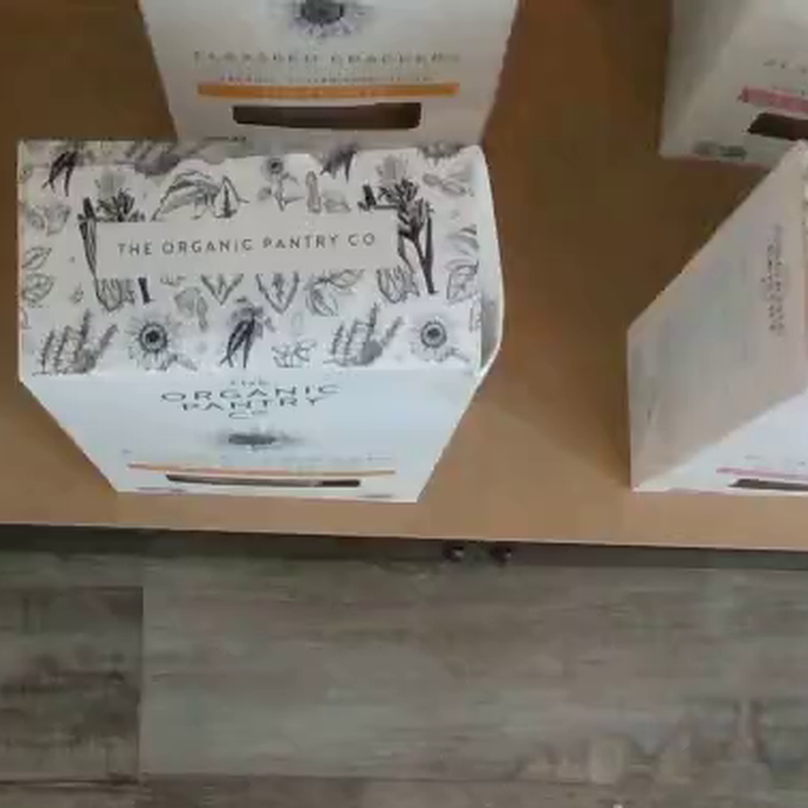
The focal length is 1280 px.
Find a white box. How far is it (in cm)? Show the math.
Position in the image: (259, 321)
Edge pixels: (21, 317), (500, 326)
Size in the image = sqrt((500 - 21)^2 + (326 - 317)^2) = 479 px
True size ≈ 12.3 cm
Distance from the camera = focal length * true size / size in the image = 1280 * 12.3 / 479 = 32.9 cm
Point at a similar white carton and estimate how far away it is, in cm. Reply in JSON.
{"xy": [768, 353], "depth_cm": 35.0}
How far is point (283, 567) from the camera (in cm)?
57.6
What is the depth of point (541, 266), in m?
0.515
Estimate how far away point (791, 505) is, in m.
0.491
